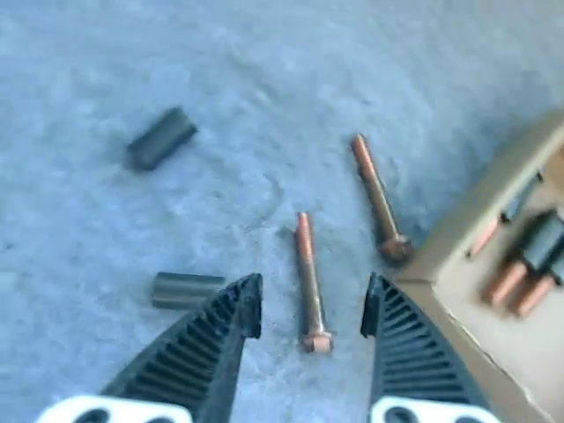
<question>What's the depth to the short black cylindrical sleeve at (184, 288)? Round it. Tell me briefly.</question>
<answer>About 8 in.</answer>
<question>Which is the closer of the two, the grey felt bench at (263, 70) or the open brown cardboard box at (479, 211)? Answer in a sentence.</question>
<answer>It looks like the open brown cardboard box is nearer.</answer>
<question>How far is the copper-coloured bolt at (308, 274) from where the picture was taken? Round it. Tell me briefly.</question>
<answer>Somewhere near 8 in.</answer>
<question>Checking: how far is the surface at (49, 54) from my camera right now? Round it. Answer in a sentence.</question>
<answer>It's 8 in away.</answer>
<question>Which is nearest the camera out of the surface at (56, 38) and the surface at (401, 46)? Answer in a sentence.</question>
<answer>That's the surface at (56, 38).</answer>
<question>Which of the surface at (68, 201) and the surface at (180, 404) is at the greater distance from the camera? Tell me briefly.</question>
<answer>The surface at (68, 201), I'd say.</answer>
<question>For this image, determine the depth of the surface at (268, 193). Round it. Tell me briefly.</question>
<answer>Maybe 9 in.</answer>
